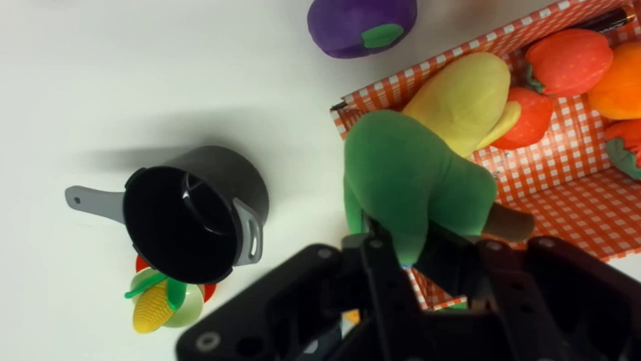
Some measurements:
> So how far is the green toy near (400, 171) from the orange near (621, 80)? Use millimeters. Tell me briefly.
Approximately 236mm.
> Find the real distance, not the image one, between the spot at (186, 321) and the yellow toy near (463, 101). Use millimeters. Tell me briefly.
About 360mm apart.
> Along the viewing direction, how far away is the spot at (414, 123)? Use millimeters. Tell me briefly.
Close to 160mm.
> What's the extra depth of the orange near (621, 80) beyond the yellow toy near (463, 101)? Use millimeters. Tell me briefly.
36mm, approximately.
